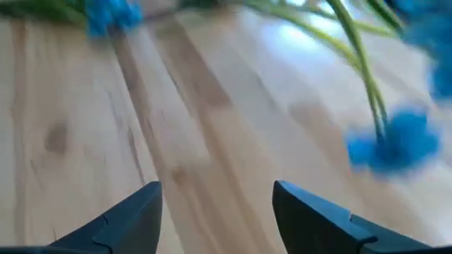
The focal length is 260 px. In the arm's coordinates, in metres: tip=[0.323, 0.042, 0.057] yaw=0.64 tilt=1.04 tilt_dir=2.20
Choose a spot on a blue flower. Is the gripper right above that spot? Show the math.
Blue flower: pixel (112, 15)
Where the gripper would land: (210, 249)
Offset right in the picture ≈ -0.102 m
Offset up in the picture ≈ 0.239 m
Picture right, in the arm's axes = (cos(yaw), sin(yaw)) = (cos(0.64), sin(0.64)) = (0.802, 0.597)
Picture up, in the arm's axes = (-sin(yaw), cos(yaw)) = (-0.597, 0.802)
Move = offset right · picture right + offset up · picture up = -0.102 · (0.802, 0.597) + 0.239 · (-0.597, 0.802) = (-0.224, 0.131) m
Target = tip + move = (0.323, 0.042) + (-0.224, 0.131) = (0.099, 0.173) m
Length of the move = √((-0.224)² + 0.131²) = 0.259 m
Lined up (within 0.02 m)? 0.259 ≥ 0.02, so no
